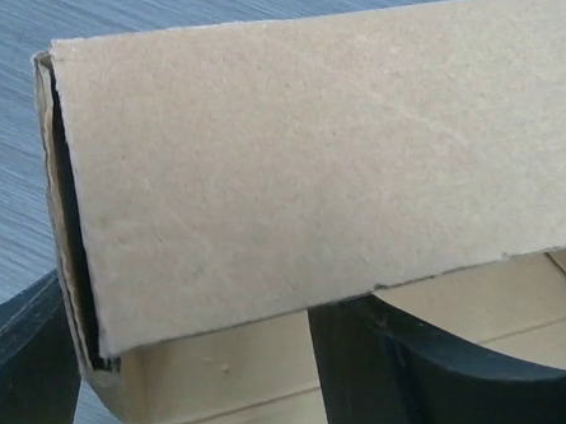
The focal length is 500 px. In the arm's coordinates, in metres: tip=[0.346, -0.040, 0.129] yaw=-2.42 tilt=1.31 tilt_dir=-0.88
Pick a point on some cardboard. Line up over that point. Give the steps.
Cardboard: at (257, 169)
Spot straight below the gripper: (201, 277)
Gap right in the picture ~ 0.005 m
Gap up in the picture ~ 0.002 m
Picture right, in the arm's axes = (cos(yaw), sin(yaw)) = (cos(-2.42), sin(-2.42)) = (-0.751, -0.661)
Picture up, in the arm's axes = (-sin(yaw), cos(yaw)) = (0.661, -0.751)
Move = gap right * picture right + gap up * picture up = 0.005 * (-0.751, -0.661) + 0.002 * (0.661, -0.751) = (-0.002, -0.005) m
Goal = tip + move = (0.346, -0.040) + (-0.002, -0.005) = (0.344, -0.045) m
Distance to move = sqrt((-0.002)**2 + (-0.005)**2) = 0.005 m
Lined up to begin with (within 0.02 m)? 0.005 < 0.02, so yes
